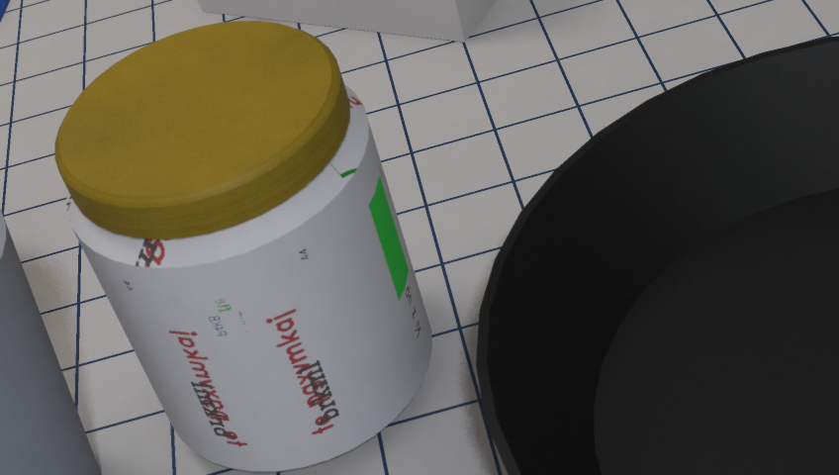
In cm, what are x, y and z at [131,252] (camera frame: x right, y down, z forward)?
(-7.6, 0.4, 38.0)

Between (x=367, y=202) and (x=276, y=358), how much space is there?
5.0 centimetres

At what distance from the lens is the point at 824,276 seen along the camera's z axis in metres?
0.443

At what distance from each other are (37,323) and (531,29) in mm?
263

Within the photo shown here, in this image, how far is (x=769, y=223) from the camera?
18.32 inches

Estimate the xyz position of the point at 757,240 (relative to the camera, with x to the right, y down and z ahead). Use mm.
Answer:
(109, 1, 460)

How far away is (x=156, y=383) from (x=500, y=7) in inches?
9.85

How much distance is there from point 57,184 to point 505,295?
23.8 centimetres

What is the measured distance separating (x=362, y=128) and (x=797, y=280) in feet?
0.482

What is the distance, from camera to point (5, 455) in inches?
15.49

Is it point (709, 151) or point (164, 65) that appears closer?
point (164, 65)

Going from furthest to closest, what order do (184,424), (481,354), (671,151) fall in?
(671,151), (184,424), (481,354)

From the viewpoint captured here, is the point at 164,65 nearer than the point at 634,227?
Yes

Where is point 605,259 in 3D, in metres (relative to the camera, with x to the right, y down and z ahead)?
(0.058, 0.007, 0.447)

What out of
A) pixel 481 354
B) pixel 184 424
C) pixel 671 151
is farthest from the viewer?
pixel 671 151

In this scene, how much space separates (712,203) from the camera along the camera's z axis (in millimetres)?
466

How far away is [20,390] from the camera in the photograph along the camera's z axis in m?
0.389

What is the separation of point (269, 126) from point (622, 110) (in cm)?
19.3

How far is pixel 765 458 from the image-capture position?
0.397 metres

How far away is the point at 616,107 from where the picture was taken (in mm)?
534

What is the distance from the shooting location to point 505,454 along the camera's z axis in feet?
1.197

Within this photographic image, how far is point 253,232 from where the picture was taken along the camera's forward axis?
37.4cm

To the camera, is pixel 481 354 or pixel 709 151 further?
pixel 709 151
